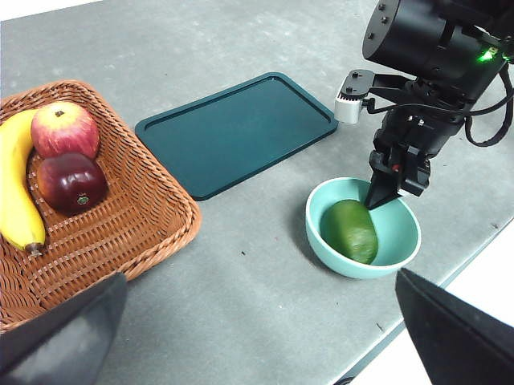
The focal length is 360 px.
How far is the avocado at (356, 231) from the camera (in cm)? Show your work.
True size ≈ 5.2 cm
Opposite edges: (325, 233), (375, 231)
Apparent size = √((375 − 325)² + (233 − 231)²) = 50 px
Distance = focal length × true size / apparent size = 360 × 5.2 / 50 = 37.4 cm
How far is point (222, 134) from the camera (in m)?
0.509
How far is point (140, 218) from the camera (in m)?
0.407
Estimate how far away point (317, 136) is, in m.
0.522
